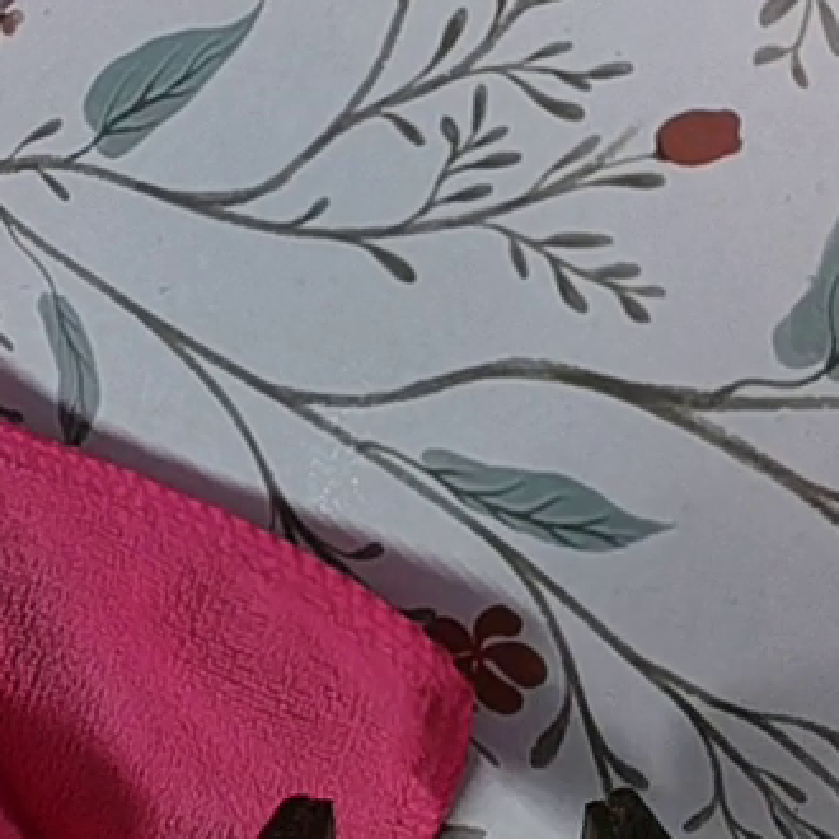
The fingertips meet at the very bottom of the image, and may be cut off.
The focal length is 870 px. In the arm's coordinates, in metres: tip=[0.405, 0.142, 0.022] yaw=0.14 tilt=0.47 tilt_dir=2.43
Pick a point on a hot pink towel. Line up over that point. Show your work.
Hot pink towel: at (39, 677)
Spot straight below the gripper: (493, 768)
Error right in the picture ≈ -0.073 m
Error up in the picture ≈ 0.004 m
Picture right, in the arm's axes = (cos(yaw), sin(yaw)) = (cos(0.14), sin(0.14)) = (0.990, 0.140)
Picture up, in the arm's axes = (-sin(yaw), cos(yaw)) = (-0.140, 0.990)
Move = error right × picture right + error up × picture up = -0.073 × (0.990, 0.140) + 0.004 × (-0.140, 0.990) = (-0.073, -0.006) m
Goal = tip + move = (0.405, 0.142) + (-0.073, -0.006) = (0.332, 0.136) m
Length of the move = √((-0.073)² + (-0.006)²) = 0.073 m
Lined up to begin with (within 0.02 m)? 0.073 ≥ 0.02, so no
